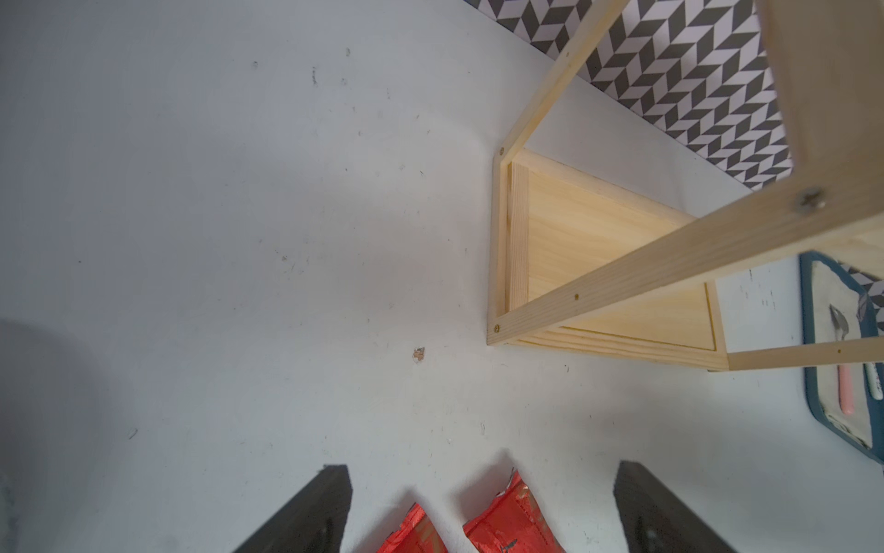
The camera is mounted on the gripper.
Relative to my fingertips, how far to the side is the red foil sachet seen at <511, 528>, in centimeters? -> right 3.0 centimetres
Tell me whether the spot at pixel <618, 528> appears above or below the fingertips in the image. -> below
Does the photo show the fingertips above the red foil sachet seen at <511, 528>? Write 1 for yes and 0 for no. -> 1
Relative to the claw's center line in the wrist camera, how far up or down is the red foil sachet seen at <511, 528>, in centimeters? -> down 14.9 centimetres
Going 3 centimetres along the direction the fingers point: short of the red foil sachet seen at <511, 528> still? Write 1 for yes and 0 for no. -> 1
